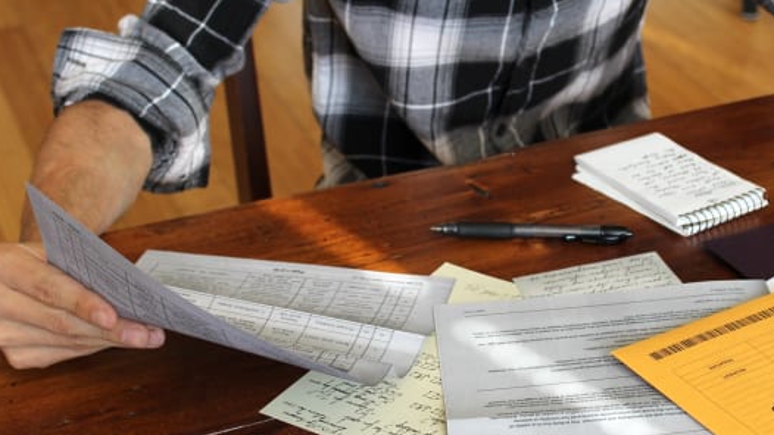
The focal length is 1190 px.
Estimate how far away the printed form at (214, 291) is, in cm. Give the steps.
Edges: (40, 243), (432, 331)
True size across the view ≈ 28.0 cm
Size in pixels = √((432 − 40)² + (331 − 243)²) = 402 px
Distance = focal length × true size ÷ size in pixels = 1190 × 28.0 ÷ 402 = 82.9 cm
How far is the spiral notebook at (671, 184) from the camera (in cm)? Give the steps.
Edges: (574, 159), (768, 204)
True size across the view ≈ 17.6 cm
Size in pixels = √((768 − 574)² + (204 − 159)²) = 199 px
Distance = focal length × true size ÷ size in pixels = 1190 × 17.6 ÷ 199 = 105.2 cm
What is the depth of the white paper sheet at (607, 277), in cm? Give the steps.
Edges: (514, 284), (669, 268)
True size across the view ≈ 12.2 cm
Size in pixels = √((669 − 514)² + (284 − 268)²) = 156 px
Distance = focal length × true size ÷ size in pixels = 1190 × 12.2 ÷ 156 = 93.1 cm
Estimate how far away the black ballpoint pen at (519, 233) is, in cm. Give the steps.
Edges: (431, 228), (632, 235)
True size across the view ≈ 16.6 cm
Size in pixels = √((632 − 431)² + (235 − 228)²) = 201 px
Distance = focal length × true size ÷ size in pixels = 1190 × 16.6 ÷ 201 = 98.3 cm
